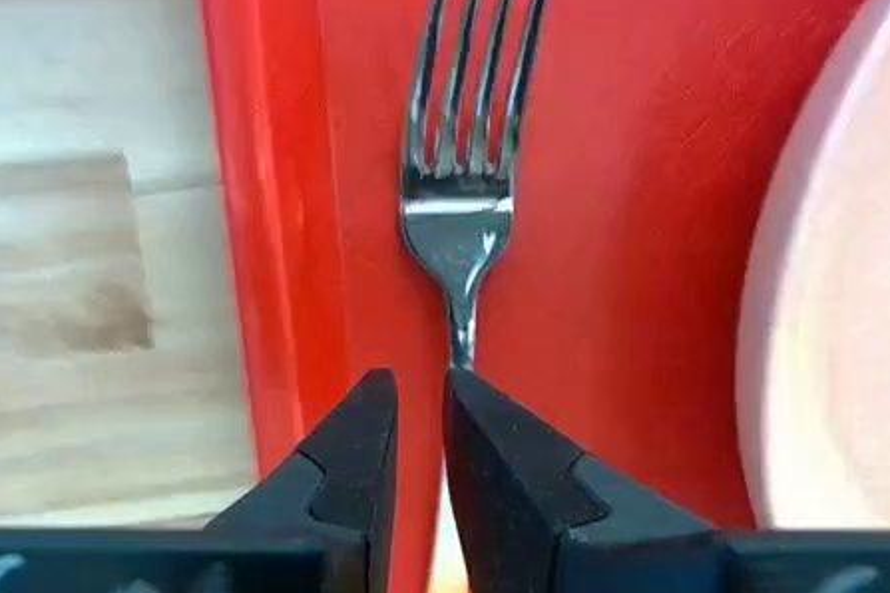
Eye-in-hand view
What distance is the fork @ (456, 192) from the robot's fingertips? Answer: 5.3 cm.
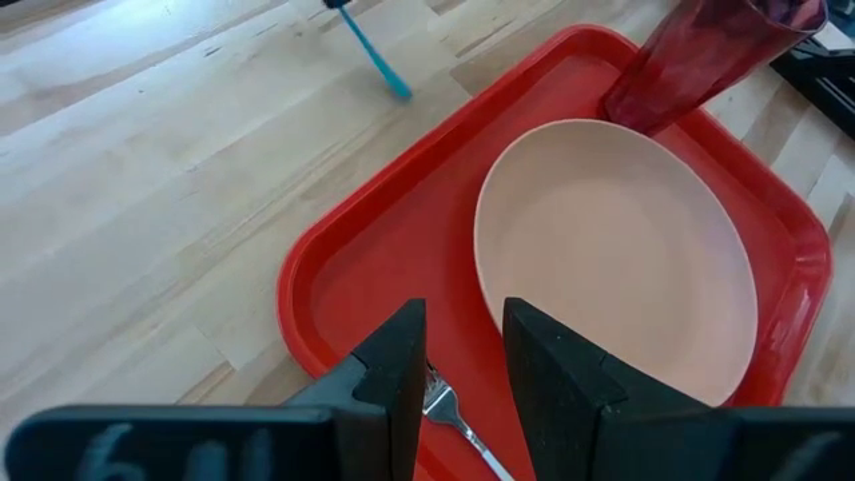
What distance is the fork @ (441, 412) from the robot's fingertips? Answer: 20.9 cm.
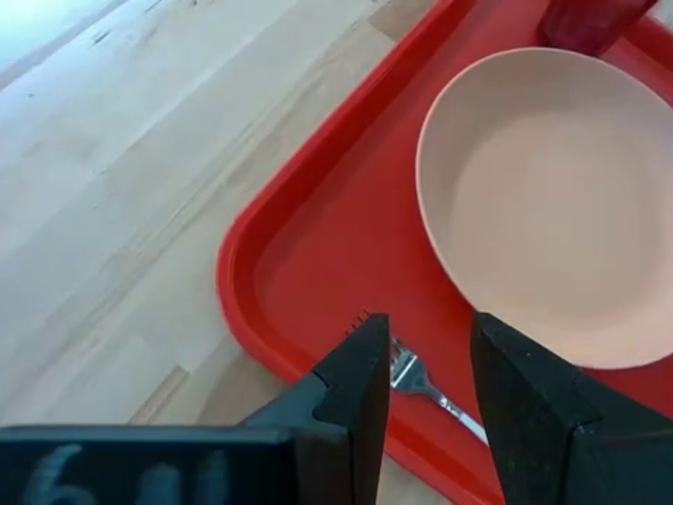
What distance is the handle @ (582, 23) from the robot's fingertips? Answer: 37.0 cm.
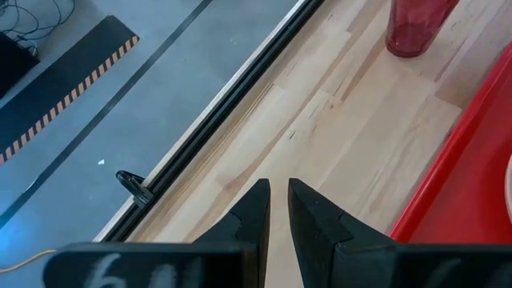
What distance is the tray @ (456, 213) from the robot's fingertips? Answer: 29.5 cm.
